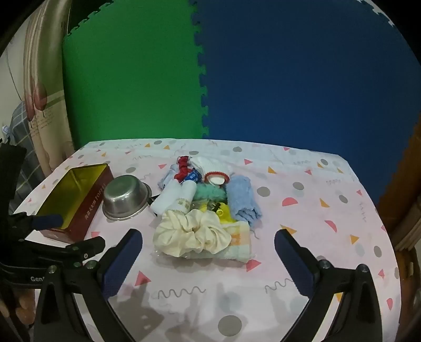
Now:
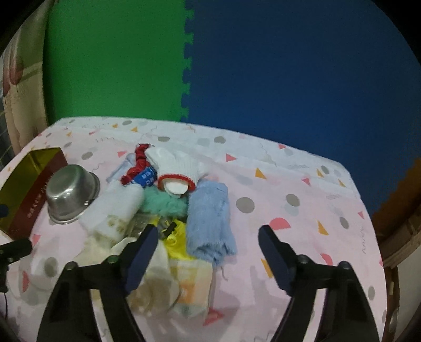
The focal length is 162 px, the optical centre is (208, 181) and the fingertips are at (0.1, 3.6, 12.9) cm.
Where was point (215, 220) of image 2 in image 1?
[246, 195]
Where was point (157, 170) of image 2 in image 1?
[200, 171]
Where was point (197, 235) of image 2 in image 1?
[237, 203]
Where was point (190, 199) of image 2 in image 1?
[227, 187]
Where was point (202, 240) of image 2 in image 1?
[241, 206]
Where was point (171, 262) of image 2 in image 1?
[222, 225]
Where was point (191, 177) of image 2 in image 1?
[226, 173]
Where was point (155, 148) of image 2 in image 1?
[195, 158]
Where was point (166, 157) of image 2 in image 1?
[206, 163]
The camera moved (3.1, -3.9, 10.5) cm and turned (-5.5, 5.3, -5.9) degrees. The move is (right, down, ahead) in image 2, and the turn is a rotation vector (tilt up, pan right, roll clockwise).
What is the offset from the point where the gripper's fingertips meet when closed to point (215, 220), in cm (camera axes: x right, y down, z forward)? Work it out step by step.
Match in image 1: (246, 195)
Lens distortion: small
Without the rotation = (246, 195) rotated by (5.5, -5.3, 5.9) degrees = (230, 182)
Disparity in y = 182 - 220 = -38 px
Pixels from centre = 182 - 181 = 1 px
Depth = (focal length × move down - pixels from centre × move ahead) / disparity = (162 × (-3.9) - 1 × 10.5) / (-38) = (-631.8 - 10.5) / (-38) = -642.3 / (-38) = 16.9 cm
Right of the camera = (x - centre x) × depth / focal length = (215 - 208) × 16.9 / 162 = 0.7 cm
Down from the camera = (y - centre y) × depth / focal length = (220 - 181) × 16.9 / 162 = 4.1 cm
Offset = (right, down, depth) - fingertips = (0.7, 4.1, 16.9) - (0.1, 3.6, 12.9) = (0.6, 0.5, 4.0) cm
Is that point where the fingertips would close? no
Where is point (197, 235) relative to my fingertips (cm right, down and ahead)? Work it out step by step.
Match in image 1: (237, 203)
Lens distortion: small
Without the rotation = (237, 203) rotated by (5.5, -5.3, 5.9) degrees = (220, 189)
Disparity in y = 189 - 235 = -46 px
Pixels from centre = 189 - 181 = 8 px
Depth = (focal length × move down - pixels from centre × move ahead) / disparity = (162 × (-3.9) - 8 × 10.5) / (-46) = (-631.8 - 84) / (-46) = -715.8 / (-46) = 15.6 cm
Right of the camera = (x - centre x) × depth / focal length = (197 - 208) × 15.6 / 162 = -1.1 cm
Down from the camera = (y - centre y) × depth / focal length = (235 - 181) × 15.6 / 162 = 5.2 cm
Offset = (right, down, depth) - fingertips = (-1.1, 5.2, 15.6) - (0.1, 3.6, 12.9) = (-1.2, 1.6, 2.7) cm
Is that point where the fingertips would close? no
